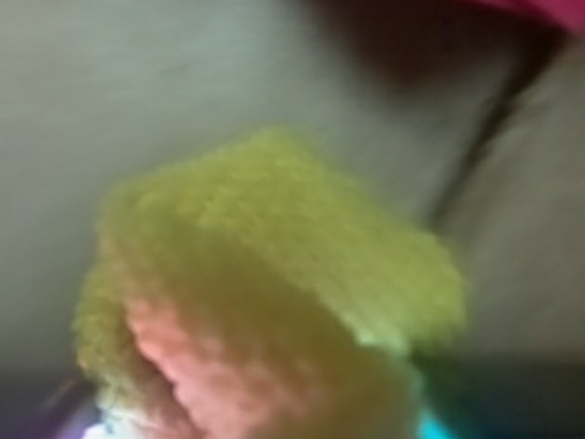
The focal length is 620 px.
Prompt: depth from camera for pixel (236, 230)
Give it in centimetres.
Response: About 6.6 centimetres.

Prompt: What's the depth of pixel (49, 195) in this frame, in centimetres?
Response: The camera is 6.4 centimetres from pixel (49, 195).

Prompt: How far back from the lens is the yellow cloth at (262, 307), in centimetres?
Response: Estimated at 6.6 centimetres.

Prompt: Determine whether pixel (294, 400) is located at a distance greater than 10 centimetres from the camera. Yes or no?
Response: no

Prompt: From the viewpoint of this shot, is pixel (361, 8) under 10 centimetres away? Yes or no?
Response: yes

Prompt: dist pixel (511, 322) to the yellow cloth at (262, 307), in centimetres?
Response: My estimate is 2.9 centimetres.

